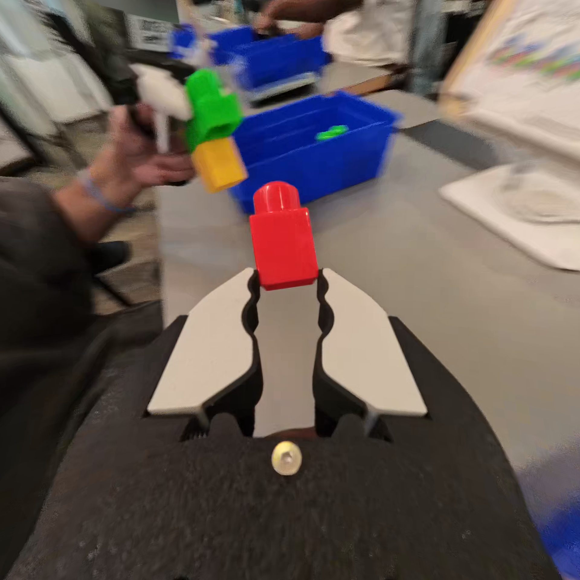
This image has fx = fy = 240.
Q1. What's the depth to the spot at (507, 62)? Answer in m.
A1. 0.287 meters

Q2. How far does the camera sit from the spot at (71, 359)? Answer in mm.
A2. 344 millimeters

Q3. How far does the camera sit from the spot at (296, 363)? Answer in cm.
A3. 27.6 centimeters

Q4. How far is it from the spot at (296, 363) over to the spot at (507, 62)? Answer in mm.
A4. 430 millimeters

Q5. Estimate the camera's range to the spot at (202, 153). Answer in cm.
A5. 21.6 centimeters

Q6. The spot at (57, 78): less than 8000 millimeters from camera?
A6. yes

